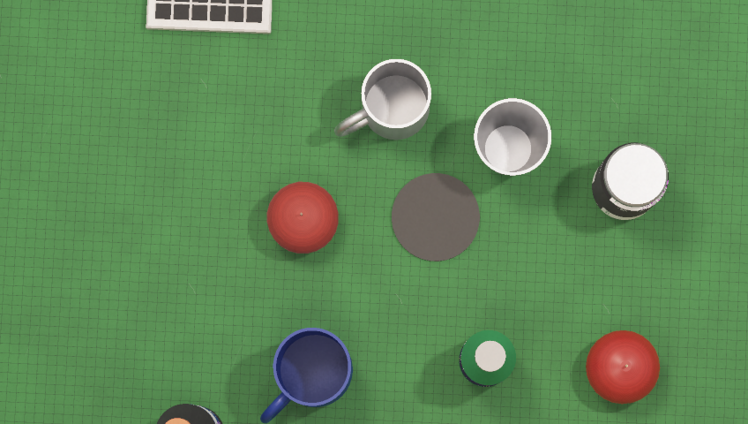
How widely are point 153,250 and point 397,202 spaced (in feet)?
0.849

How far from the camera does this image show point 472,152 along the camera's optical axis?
2653 mm

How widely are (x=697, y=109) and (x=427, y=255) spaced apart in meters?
0.321

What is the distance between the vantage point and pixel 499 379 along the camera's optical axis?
2.528 meters

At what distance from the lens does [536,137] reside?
2610 mm

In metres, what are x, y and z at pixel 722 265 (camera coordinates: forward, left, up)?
(2.640, -0.362, -0.055)

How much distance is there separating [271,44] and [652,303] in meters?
0.480

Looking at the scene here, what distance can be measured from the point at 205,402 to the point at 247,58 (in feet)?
1.183

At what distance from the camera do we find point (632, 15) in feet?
8.742

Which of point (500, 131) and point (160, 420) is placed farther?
point (500, 131)

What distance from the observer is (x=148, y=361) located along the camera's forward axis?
2.635 meters

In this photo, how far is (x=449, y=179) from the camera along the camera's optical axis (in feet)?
8.682

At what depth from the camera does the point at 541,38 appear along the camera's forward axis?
266.3 centimetres

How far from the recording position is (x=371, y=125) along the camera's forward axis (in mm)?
2623

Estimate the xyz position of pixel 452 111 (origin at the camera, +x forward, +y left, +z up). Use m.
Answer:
(2.657, -0.082, 0.105)

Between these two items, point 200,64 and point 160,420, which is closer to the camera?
point 160,420

